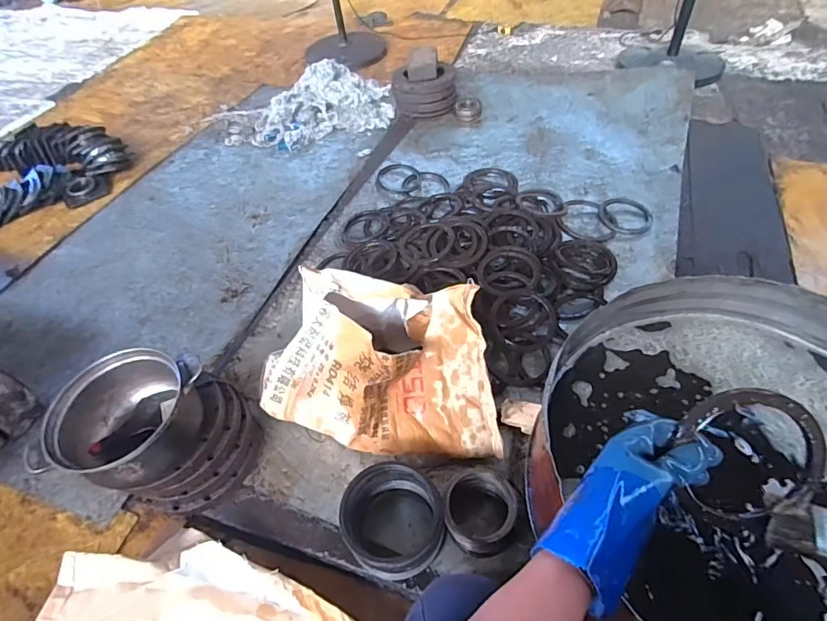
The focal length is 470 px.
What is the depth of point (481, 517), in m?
0.75
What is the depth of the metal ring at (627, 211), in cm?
131.2
